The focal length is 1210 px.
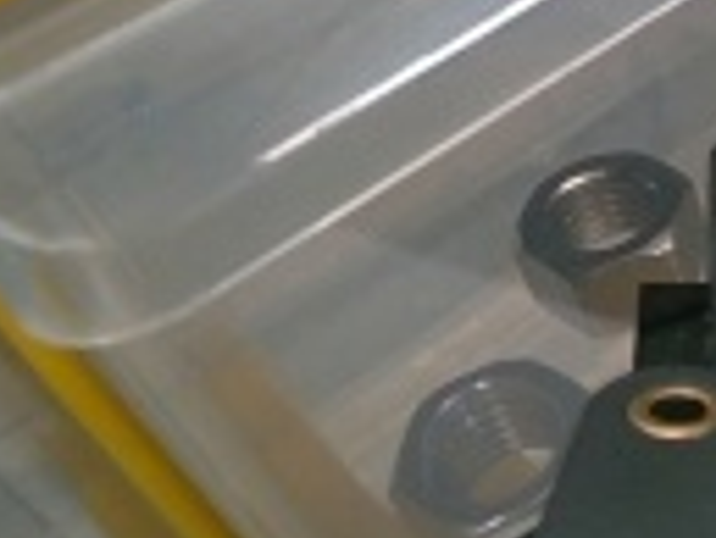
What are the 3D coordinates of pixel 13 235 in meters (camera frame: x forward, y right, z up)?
(0.076, -0.019, 0.002)

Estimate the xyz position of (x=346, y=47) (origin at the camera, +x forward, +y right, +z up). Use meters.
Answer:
(0.082, -0.001, 0.015)

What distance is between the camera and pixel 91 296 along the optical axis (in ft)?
0.263

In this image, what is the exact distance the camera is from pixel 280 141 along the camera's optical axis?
82 millimetres

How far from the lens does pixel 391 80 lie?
8.5cm

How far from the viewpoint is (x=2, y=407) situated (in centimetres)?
9.6

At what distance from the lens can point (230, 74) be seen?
3.11 inches

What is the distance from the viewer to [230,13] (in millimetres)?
77

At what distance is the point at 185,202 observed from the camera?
81 millimetres

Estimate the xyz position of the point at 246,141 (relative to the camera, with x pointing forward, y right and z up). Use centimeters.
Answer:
(8.1, -0.7, 0.8)

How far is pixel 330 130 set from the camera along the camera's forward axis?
8.4 cm

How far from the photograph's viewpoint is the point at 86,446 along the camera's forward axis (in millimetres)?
101
